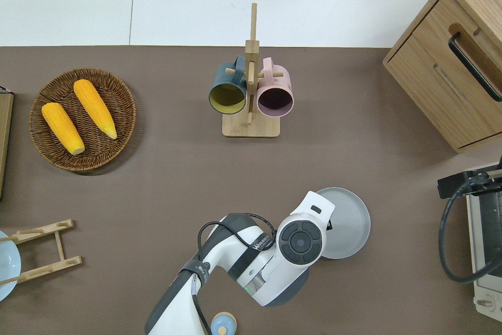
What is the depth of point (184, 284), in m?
0.468
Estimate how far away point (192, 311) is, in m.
0.439
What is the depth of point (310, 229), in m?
0.510
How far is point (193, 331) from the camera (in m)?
0.418
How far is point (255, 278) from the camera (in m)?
0.535
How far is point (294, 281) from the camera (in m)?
0.536
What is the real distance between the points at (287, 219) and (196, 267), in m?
0.164
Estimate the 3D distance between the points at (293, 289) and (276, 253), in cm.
7.6
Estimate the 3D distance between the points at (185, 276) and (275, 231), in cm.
32.2
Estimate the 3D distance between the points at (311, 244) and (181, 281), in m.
0.202
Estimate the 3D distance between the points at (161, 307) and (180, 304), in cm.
2.5
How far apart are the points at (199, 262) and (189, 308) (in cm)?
7.5
